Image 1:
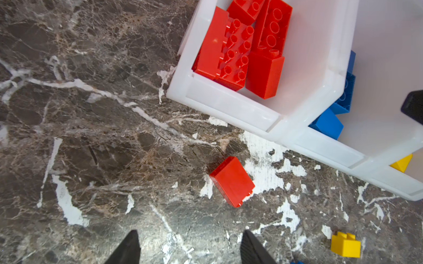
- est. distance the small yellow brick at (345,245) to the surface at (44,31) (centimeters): 39.5
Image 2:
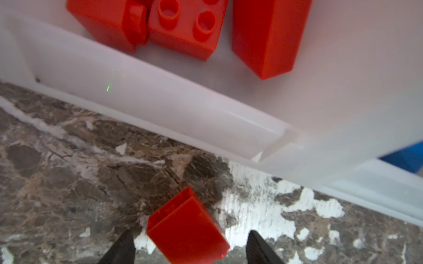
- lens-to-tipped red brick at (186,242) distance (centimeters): 9.7
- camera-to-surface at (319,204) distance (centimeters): 13.5
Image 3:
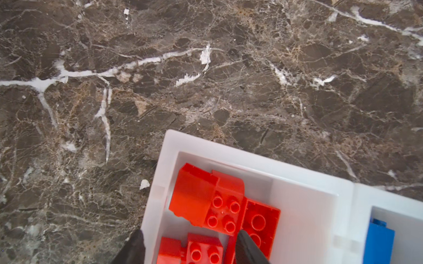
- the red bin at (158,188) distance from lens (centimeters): 10.3
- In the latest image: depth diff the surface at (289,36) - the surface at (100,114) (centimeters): 4.5
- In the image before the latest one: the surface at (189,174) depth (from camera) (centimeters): 11.0
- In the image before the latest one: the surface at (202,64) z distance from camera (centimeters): 10.2
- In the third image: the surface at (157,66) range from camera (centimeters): 19.0
